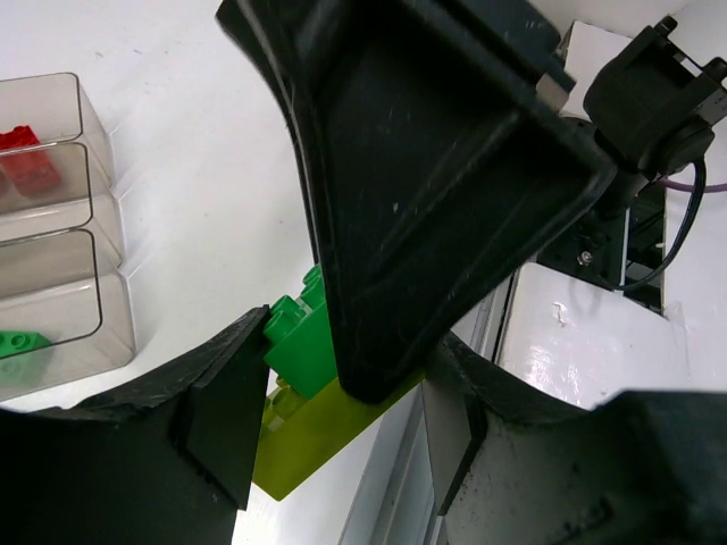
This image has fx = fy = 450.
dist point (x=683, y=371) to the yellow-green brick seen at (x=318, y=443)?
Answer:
34.2 centimetres
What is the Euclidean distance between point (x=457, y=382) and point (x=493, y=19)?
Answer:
7.7 centimetres
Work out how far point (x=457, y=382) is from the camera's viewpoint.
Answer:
9.0 centimetres
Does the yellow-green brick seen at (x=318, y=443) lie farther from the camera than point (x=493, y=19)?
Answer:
yes
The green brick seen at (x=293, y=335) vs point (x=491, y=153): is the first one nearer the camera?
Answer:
no
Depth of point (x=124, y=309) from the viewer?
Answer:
31.0 centimetres
